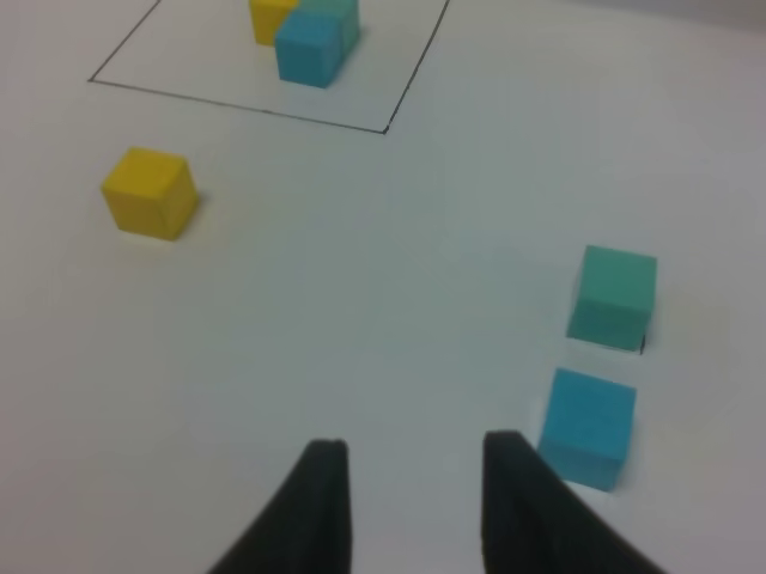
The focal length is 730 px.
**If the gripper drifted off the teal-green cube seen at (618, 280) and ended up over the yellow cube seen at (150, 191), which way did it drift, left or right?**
Left

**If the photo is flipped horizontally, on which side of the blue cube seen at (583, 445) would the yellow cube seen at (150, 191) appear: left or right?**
Right

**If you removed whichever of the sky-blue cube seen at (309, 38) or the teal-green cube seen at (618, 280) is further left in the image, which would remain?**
The teal-green cube

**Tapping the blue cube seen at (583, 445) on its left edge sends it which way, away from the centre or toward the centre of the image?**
Away from the centre

